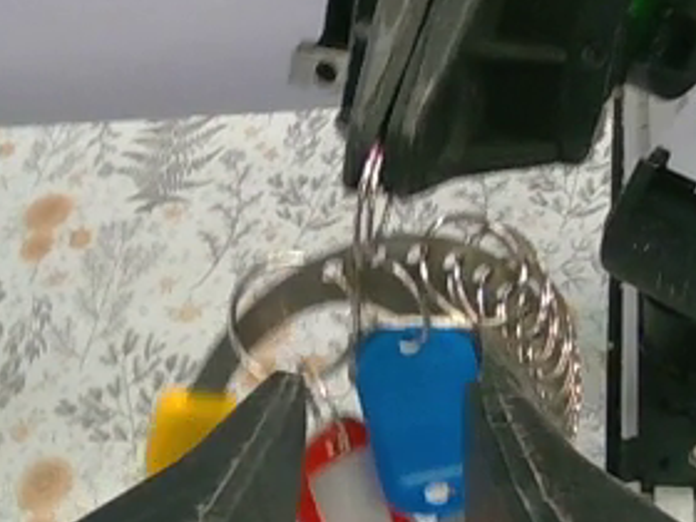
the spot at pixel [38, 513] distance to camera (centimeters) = 64.0
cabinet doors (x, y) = Not in this picture.
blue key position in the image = [416, 413]
